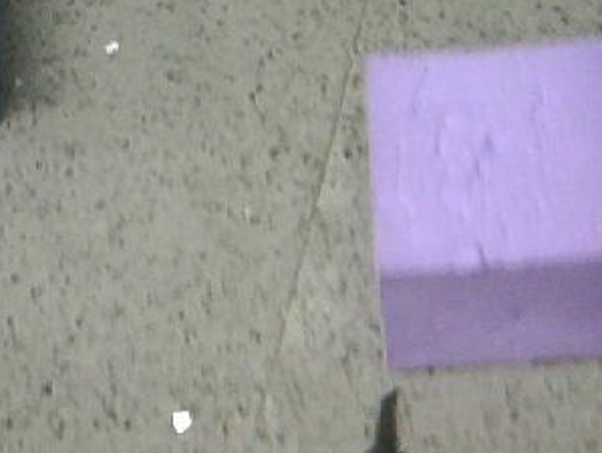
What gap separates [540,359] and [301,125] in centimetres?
10.4

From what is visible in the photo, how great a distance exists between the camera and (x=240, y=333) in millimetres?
274

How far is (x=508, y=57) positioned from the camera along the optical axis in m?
0.235

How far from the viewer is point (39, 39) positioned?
0.336 meters

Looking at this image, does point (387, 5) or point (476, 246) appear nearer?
point (476, 246)

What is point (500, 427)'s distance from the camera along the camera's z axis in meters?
0.251

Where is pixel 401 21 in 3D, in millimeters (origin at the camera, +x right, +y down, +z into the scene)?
(32, -66, 321)

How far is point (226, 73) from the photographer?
320 millimetres

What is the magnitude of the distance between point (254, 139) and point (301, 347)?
71mm

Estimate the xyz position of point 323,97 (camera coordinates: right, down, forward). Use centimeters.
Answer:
(0.7, -4.0, 31.0)

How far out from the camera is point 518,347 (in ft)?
0.809

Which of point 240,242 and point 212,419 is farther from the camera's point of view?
point 240,242

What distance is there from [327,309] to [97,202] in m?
0.079

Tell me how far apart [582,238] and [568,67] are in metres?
0.045

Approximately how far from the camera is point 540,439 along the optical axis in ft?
0.812

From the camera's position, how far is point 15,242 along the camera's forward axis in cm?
29.8

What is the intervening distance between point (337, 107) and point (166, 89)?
5.6 cm

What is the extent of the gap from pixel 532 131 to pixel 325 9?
4.84 inches

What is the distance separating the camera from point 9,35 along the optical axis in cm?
33.9

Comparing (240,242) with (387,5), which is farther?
(387,5)

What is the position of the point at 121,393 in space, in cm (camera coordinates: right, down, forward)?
(-4.9, 4.5, 26.9)

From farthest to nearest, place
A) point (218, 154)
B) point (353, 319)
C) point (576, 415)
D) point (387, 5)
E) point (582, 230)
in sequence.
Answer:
1. point (387, 5)
2. point (218, 154)
3. point (353, 319)
4. point (576, 415)
5. point (582, 230)

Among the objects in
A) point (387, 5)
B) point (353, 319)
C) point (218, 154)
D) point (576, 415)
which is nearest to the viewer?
point (576, 415)
